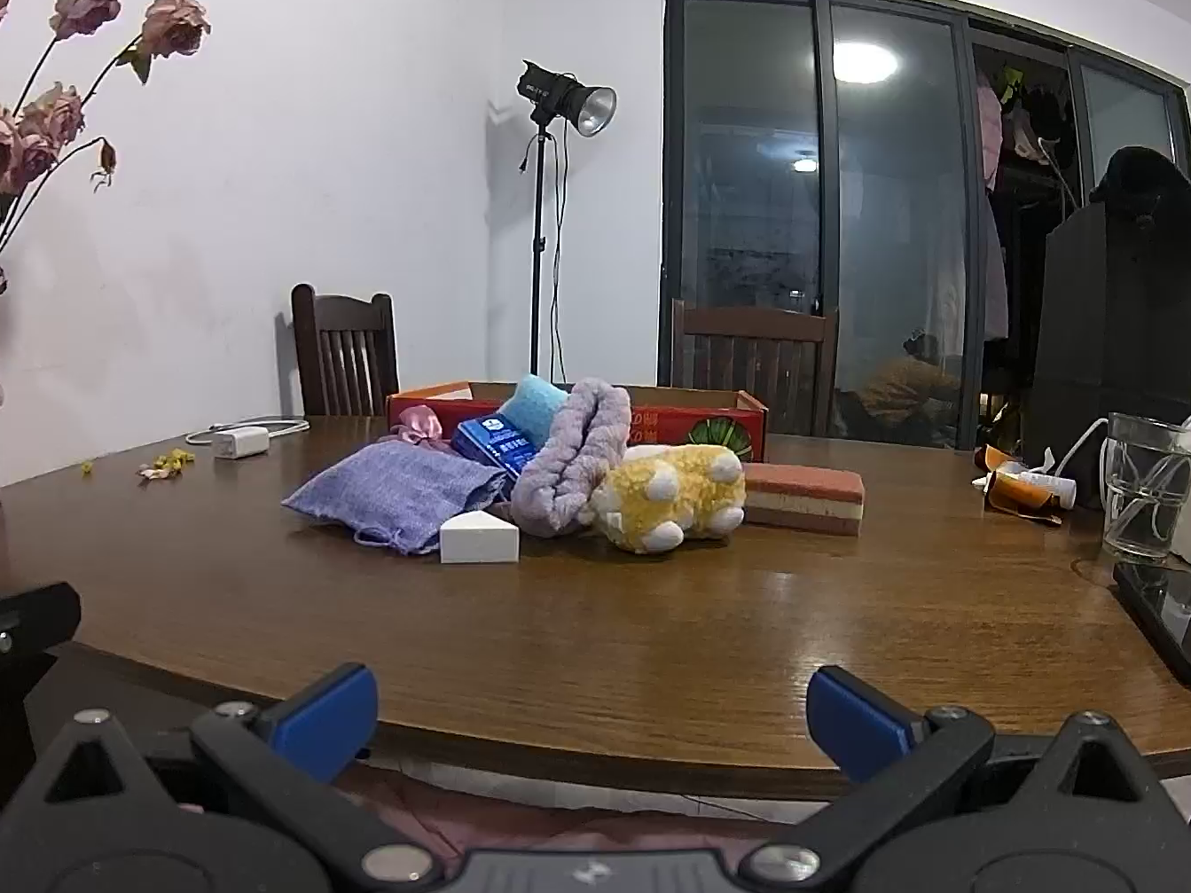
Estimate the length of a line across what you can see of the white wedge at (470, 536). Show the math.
Actual size ≈ 4.4 cm
Edge pixels: (439, 537), (519, 536)
Size in the image = √((519 - 439)² + (537 - 536)²) = 80 px
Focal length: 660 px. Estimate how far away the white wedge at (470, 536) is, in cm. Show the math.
Depth = focal length · actual size / size in the image = 660 · 4.4 / 80 = 36.3 cm
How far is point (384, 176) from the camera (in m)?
1.385
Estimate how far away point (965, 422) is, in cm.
214.4
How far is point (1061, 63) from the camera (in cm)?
168.1
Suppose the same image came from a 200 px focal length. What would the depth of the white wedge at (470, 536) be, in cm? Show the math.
Depth = focal length · actual size / size in the image = 200 · 4.4 / 80 = 11.0 cm
